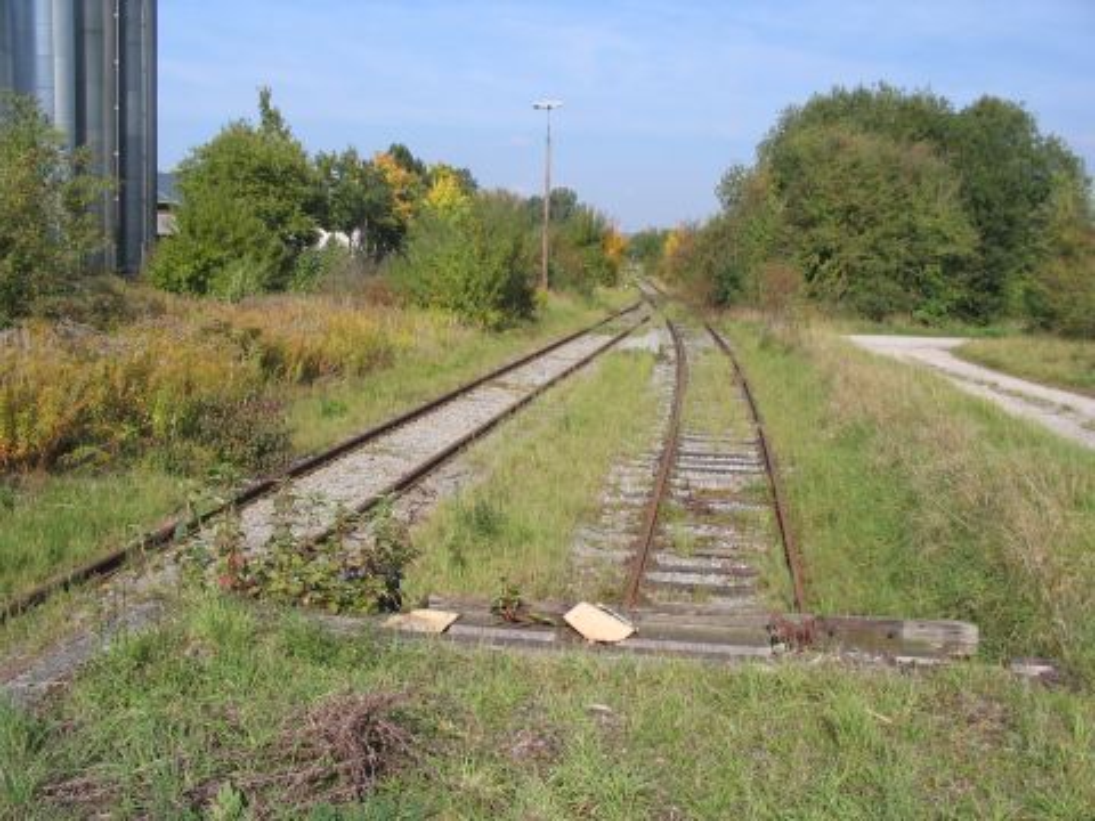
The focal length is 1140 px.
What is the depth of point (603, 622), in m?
6.090
